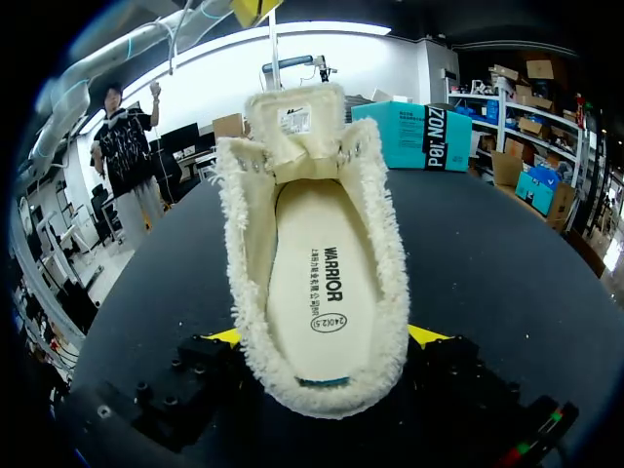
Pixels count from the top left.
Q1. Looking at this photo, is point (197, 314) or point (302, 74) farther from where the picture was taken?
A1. point (302, 74)

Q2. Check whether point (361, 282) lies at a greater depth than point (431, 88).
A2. nope

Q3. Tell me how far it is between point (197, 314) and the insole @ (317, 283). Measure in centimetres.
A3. 10 centimeters

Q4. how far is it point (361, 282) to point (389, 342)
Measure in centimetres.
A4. 4 centimeters

